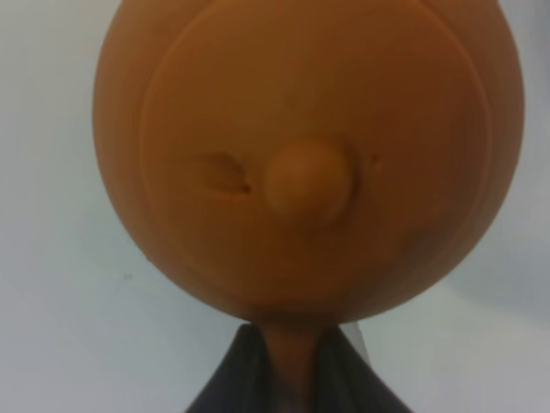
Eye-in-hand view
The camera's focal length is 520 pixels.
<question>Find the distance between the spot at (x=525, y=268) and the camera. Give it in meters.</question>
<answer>approx. 0.189 m</answer>
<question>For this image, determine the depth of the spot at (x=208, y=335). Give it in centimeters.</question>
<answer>approx. 25.9 cm</answer>
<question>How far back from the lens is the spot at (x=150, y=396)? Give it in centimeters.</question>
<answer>approx. 26.8 cm</answer>
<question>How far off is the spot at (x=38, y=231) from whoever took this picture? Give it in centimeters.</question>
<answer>approx. 23.8 cm</answer>
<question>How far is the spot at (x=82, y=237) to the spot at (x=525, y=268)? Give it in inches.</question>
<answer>approx. 7.4 in</answer>
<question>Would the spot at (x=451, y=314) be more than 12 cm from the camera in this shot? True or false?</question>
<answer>true</answer>
